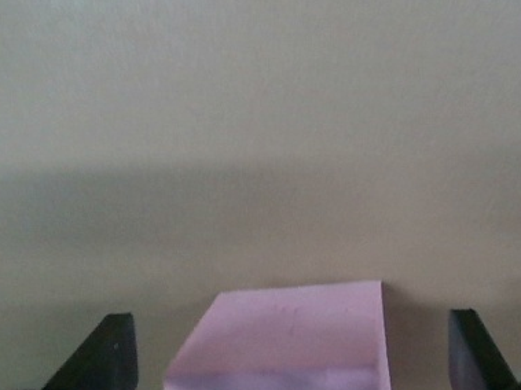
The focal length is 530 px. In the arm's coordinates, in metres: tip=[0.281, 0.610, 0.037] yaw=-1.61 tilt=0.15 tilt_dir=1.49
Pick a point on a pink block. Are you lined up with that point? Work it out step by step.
Pink block: pixel (281, 370)
Going straight down, the gripper lands at: (317, 266)
Offset right in the image ≈ 0.000 m
Offset up in the image ≈ -0.006 m
Image right, in the arm's axes = (cos(yaw), sin(yaw)) = (cos(-1.61), sin(-1.61)) = (-0.039, -0.999)
Image up, in the arm's axes = (-sin(yaw), cos(yaw)) = (0.999, -0.039)
Move = offset right × image right + offset up × image up = 0.000 × (-0.039, -0.999) + (-0.006) × (0.999, -0.039) = (-0.006, 0.000) m
New position = tip + move = (0.281, 0.610) + (-0.006, 0.000) = (0.275, 0.610) m
Distance to move = √((-0.006)² + 0.000²) = 0.006 m
Lined up (within 0.02 m)? 0.006 < 0.02, so yes
